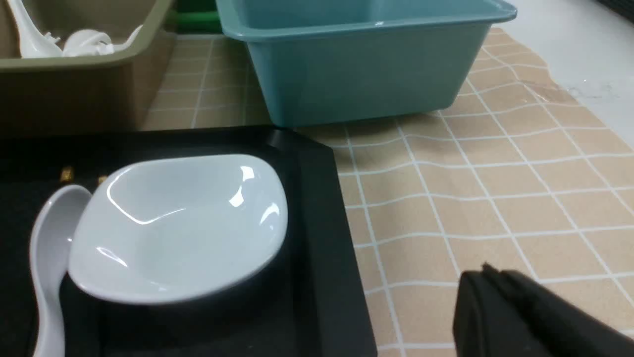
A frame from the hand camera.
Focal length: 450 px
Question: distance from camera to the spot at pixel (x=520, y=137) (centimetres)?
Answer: 41.9 centimetres

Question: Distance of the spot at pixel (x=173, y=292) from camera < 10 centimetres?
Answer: no

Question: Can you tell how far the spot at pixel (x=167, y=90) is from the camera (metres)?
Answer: 0.491 metres

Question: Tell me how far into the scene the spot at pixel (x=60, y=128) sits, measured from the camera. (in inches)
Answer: 15.2 inches

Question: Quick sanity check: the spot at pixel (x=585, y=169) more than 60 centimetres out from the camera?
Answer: no

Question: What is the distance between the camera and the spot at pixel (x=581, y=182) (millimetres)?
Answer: 367 millimetres

